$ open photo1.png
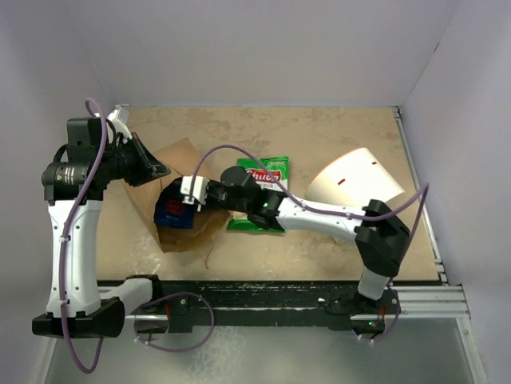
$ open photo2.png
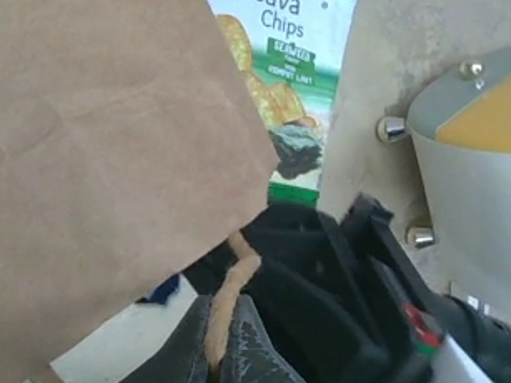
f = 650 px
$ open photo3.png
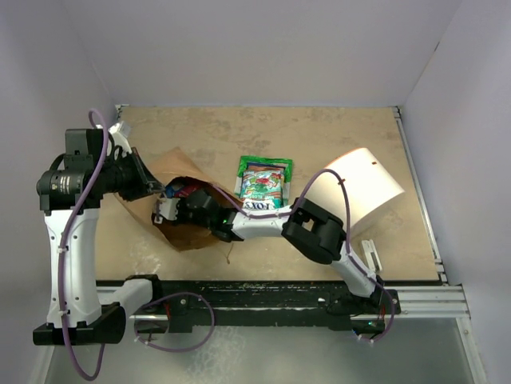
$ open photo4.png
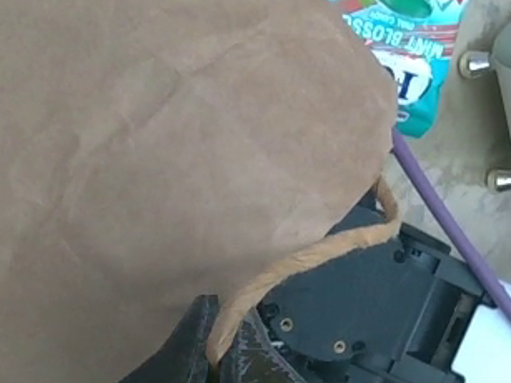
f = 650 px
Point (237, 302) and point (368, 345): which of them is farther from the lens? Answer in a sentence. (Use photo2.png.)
Given point (237, 302) and point (368, 345), the farther one from the lens is point (368, 345).

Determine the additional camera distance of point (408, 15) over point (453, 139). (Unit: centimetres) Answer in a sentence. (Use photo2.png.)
Seen from the camera, point (408, 15) lies further off than point (453, 139) by about 10.6 cm.

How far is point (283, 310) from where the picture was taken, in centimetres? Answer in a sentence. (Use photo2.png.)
Point (283, 310) has a depth from the camera of 22.7 cm.

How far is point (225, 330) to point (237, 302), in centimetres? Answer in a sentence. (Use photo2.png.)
distance from point (225, 330) to point (237, 302) is roughly 1.9 cm

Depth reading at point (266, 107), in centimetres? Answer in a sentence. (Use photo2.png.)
The depth of point (266, 107) is 51.4 cm.

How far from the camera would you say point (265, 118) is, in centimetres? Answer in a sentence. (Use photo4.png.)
The camera is separated from point (265, 118) by 15.9 cm.

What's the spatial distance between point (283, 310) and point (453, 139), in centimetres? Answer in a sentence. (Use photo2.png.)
A straight line from point (283, 310) to point (453, 139) would be 34.4 cm long.

